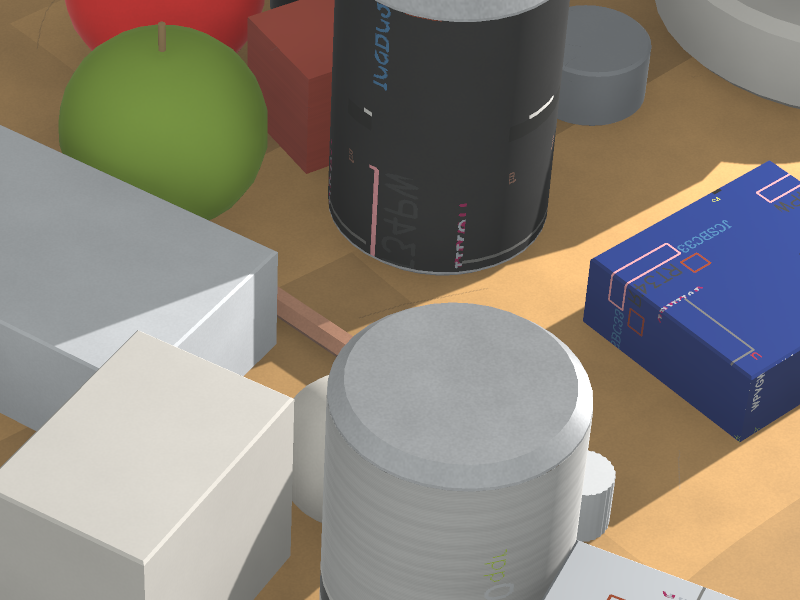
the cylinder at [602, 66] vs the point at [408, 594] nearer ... The point at [408, 594].
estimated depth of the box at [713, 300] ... 812 mm.
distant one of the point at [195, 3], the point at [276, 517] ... The point at [195, 3].
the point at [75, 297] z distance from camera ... 782 mm.
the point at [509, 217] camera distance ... 845 mm.
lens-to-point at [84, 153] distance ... 835 mm.
